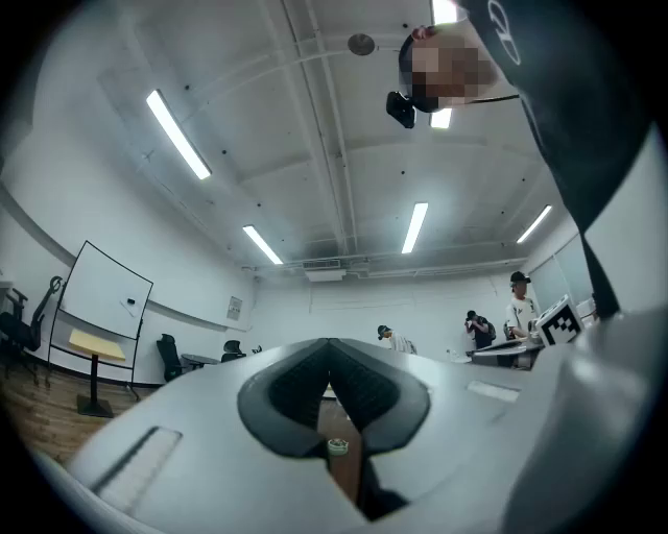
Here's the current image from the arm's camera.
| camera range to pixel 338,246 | 3.76 m |
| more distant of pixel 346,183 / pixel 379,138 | pixel 346,183 |
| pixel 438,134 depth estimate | 1.61 m |
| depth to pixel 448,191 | 2.47 m |
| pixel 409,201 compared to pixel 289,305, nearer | pixel 409,201 |
